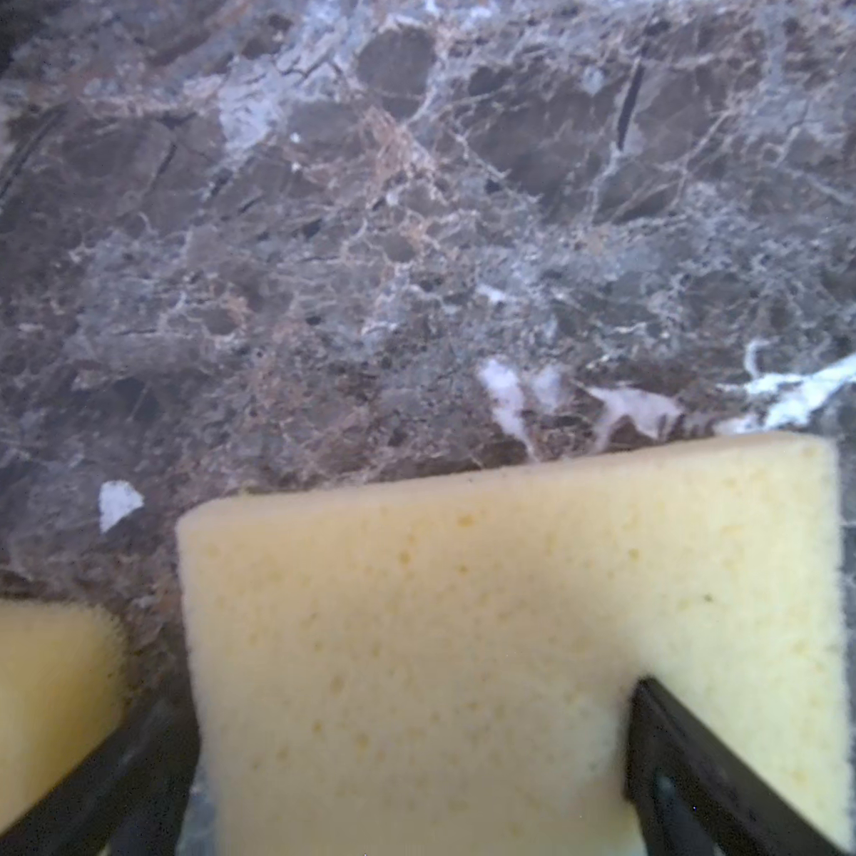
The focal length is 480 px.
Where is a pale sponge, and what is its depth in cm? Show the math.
Location: (511, 608)
Opposite edges: (191, 669), (843, 637)
Apparent size = sqrt((843 - 191)**2 + (669 - 637)**2) = 653 px
Real size ~ 11.5 cm
Distance from the camera = focal length * real size / apparent size = 480 * 11.5 / 653 = 8.5 cm
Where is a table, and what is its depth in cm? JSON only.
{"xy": [408, 260], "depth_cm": 10.0}
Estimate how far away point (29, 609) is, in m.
0.094
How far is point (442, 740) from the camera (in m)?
0.081
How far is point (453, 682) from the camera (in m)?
0.080
